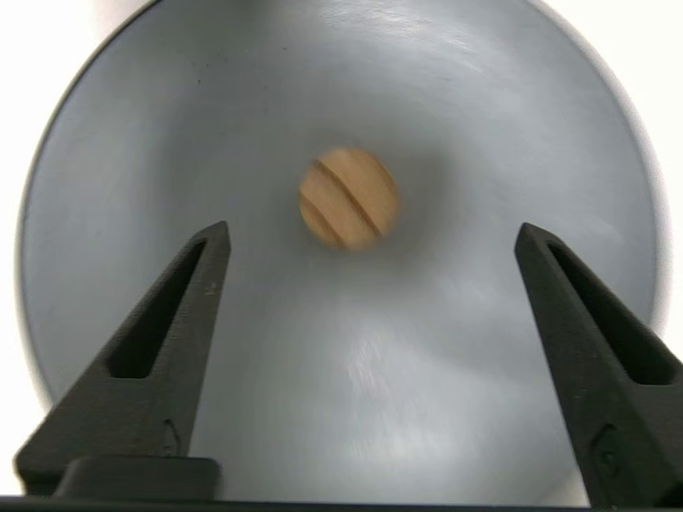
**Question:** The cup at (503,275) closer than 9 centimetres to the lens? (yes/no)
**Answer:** No cup in view, so I can't say.

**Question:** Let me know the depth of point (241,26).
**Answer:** 17.6 centimetres.

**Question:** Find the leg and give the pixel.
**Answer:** I'd need a view that shows the leg, and this one doesn't.

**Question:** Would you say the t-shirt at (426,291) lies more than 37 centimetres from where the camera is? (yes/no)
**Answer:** This photo doesn't show any t-shirt.

